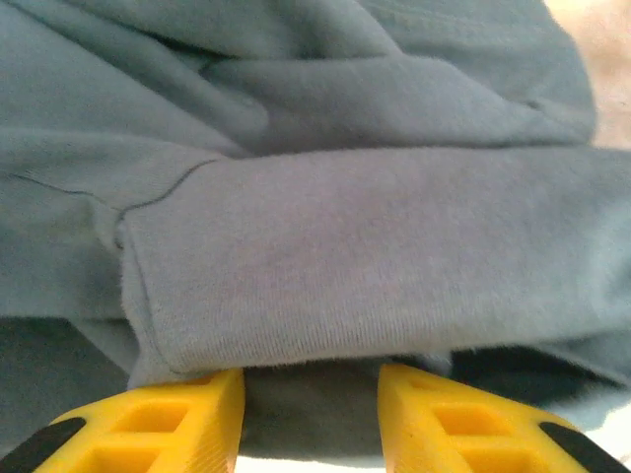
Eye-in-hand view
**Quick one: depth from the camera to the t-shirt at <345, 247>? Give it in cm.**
It's about 7.6 cm away.

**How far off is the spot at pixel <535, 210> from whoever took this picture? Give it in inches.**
I'd estimate 3.0 in.

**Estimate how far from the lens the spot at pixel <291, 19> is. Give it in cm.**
Approximately 10.7 cm.

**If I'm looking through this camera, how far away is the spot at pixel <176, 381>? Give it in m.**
Close to 0.078 m.

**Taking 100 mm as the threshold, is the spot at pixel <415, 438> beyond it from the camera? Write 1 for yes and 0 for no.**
0

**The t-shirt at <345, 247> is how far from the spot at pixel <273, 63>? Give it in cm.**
approx 7.0 cm

